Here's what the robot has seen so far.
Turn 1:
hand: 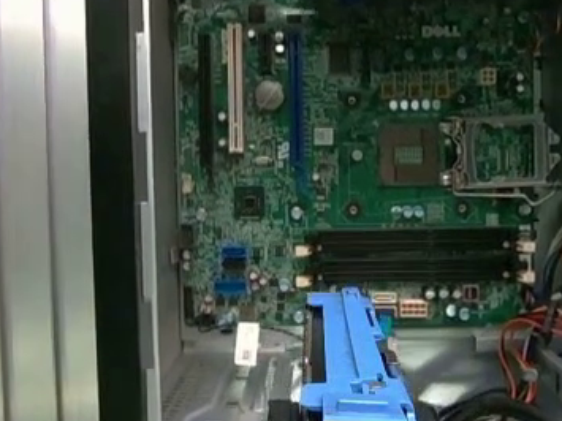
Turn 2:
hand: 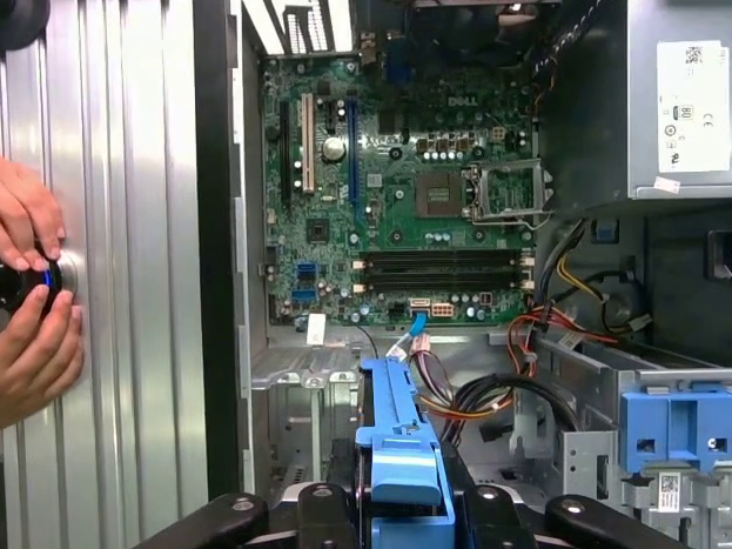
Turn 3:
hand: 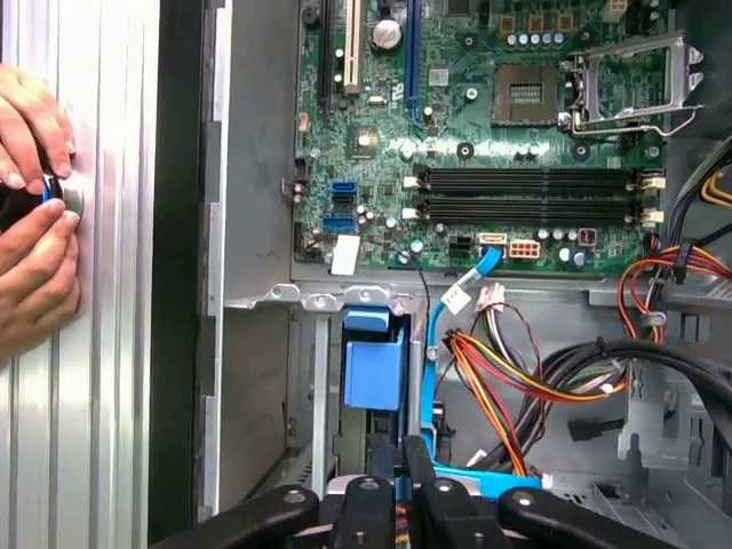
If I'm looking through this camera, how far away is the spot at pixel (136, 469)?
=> Roughly 378 millimeters.
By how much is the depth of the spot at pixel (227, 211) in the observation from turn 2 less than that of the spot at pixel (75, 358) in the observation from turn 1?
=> 202 millimeters.
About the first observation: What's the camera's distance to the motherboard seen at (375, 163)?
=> Roughly 428 millimeters.
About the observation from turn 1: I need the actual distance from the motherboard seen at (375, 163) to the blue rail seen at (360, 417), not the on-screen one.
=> Roughly 309 millimeters.
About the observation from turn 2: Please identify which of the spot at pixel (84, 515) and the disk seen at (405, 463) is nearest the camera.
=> The disk seen at (405, 463).
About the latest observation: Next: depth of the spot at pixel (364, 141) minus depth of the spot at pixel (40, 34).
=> Roughly -62 millimeters.
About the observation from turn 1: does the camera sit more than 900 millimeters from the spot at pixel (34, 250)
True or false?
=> False.
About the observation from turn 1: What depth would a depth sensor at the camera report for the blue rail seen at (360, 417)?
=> Roughly 133 millimeters.
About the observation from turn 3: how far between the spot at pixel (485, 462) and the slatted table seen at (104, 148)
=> Roughly 381 millimeters.
